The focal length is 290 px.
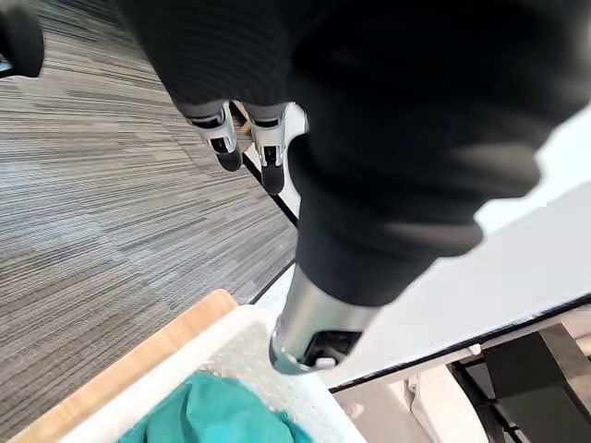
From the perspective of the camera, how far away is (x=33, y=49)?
1.162ft

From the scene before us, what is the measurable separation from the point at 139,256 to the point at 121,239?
5.9cm

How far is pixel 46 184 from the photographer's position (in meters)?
0.658

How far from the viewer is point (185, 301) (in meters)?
0.750

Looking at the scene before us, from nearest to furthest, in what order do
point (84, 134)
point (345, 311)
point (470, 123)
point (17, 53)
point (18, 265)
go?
point (470, 123)
point (345, 311)
point (17, 53)
point (18, 265)
point (84, 134)

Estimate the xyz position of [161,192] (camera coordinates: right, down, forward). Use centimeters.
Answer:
(-42.9, -14.2, 88.0)

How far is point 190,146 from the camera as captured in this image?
1.073 meters

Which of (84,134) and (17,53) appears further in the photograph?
(84,134)

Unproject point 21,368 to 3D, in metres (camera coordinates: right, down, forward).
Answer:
(-0.454, 0.211, 0.461)

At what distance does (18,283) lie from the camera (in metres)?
0.518

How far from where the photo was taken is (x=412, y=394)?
2.035 feet

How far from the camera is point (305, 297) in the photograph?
76mm

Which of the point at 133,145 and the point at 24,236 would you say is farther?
the point at 133,145

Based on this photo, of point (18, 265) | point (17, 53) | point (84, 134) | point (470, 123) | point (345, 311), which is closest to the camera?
point (470, 123)

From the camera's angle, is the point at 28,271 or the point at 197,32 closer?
the point at 197,32

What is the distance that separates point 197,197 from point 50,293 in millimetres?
499

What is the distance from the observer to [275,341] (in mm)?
95

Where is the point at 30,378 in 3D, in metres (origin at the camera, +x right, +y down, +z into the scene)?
(-0.439, 0.227, 0.462)

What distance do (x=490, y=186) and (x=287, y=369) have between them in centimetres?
8.1

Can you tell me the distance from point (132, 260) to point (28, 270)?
194 mm

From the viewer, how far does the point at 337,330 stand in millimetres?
77

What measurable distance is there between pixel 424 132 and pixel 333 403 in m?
0.220

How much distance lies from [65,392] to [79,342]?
8.5cm
